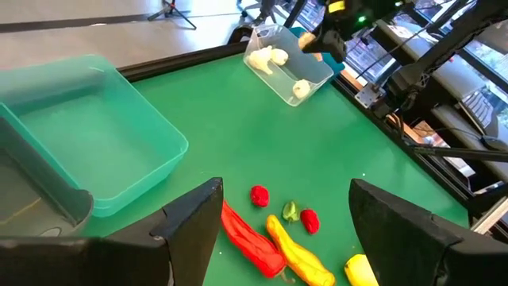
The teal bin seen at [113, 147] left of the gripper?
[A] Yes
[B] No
[A] Yes
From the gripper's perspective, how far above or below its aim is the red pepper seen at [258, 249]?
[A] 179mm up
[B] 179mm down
[B] 179mm down
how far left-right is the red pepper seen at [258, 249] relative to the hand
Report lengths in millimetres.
8mm to the left
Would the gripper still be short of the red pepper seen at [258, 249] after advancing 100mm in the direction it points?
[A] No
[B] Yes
[B] Yes
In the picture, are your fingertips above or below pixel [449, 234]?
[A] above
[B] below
[A] above
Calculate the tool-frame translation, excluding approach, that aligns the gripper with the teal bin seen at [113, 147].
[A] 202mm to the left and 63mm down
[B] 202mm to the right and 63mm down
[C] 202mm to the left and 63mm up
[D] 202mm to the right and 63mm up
[A] 202mm to the left and 63mm down
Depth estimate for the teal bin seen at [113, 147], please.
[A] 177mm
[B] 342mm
[B] 342mm
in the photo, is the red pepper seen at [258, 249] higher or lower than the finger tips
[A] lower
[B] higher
[A] lower
